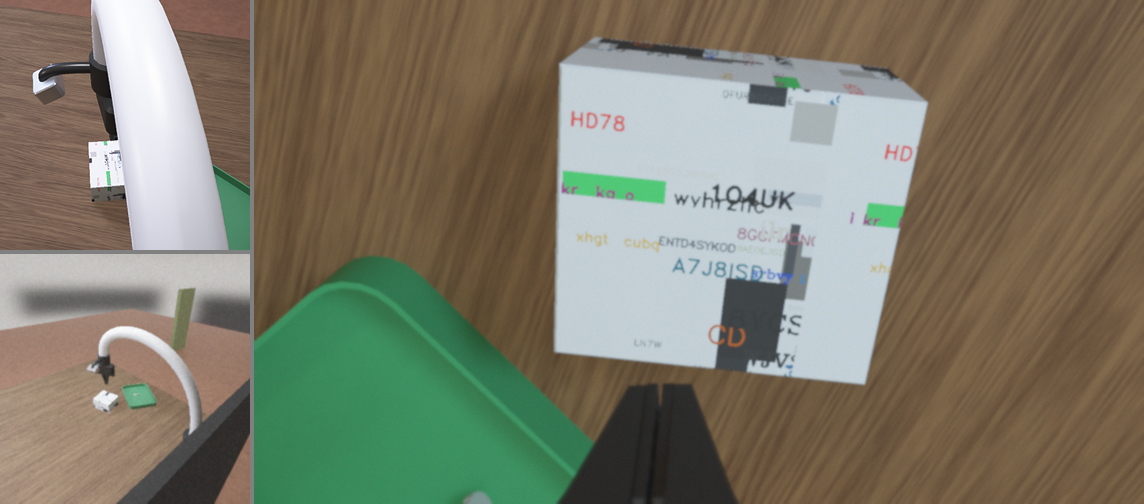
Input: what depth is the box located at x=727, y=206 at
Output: Looks like 19.7 cm.
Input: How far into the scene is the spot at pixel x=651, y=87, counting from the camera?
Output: It's roughly 18.5 cm from the lens.
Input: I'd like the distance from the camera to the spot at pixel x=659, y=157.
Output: Maybe 19.2 cm.
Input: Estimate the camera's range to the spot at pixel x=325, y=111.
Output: I'd estimate 24.6 cm.
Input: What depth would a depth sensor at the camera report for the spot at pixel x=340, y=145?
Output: That's 25.1 cm.
